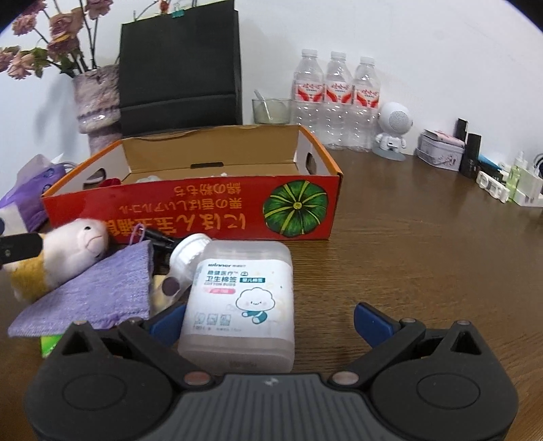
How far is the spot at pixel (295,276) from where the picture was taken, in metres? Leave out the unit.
0.209
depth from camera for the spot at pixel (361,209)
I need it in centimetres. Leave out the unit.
30.5
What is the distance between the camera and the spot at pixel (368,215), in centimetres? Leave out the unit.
29.3
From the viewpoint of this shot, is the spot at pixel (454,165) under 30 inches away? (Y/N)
Y
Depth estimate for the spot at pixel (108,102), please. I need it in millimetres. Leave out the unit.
396
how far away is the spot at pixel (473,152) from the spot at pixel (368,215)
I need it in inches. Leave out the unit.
17.4
